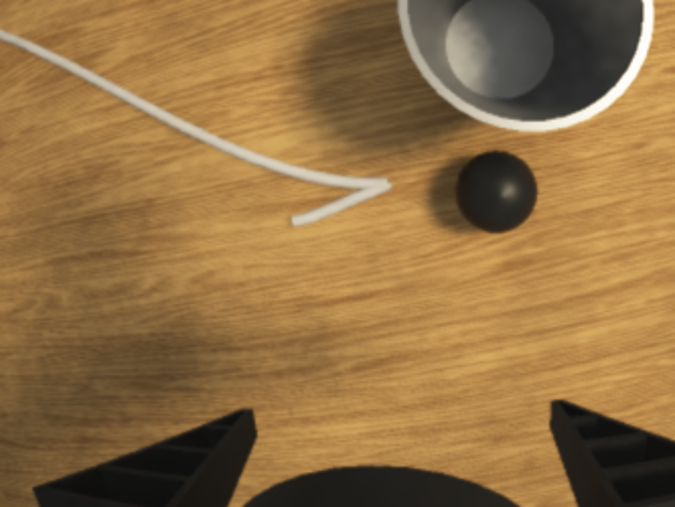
Need the closer of pixel [353, 445] and the cup at [526, 7] to the camera.
Answer: That would be the cup at [526, 7].
Estimate how far from the lens pixel [487, 378] is. Give it in meters.
Answer: Looks like 0.294 m.
Compared with pixel [430, 169], is the ball at [495, 191] closer to the camera?
Answer: yes
Taking depth into account, what's the distance between pixel [329, 258] and the ball at [495, 191]? Give it in meters.
Answer: I'd say 0.101 m.
From where this photo was taken, how far away is pixel [526, 469]? Give it in meters.
Answer: I'd say 0.303 m.
please estimate depth for pixel [296, 364]
Give it in meters.
Answer: Estimated at 0.313 m.
From the camera, how far is pixel [223, 171]? Give it in meters.
Answer: It's roughly 0.296 m from the lens.
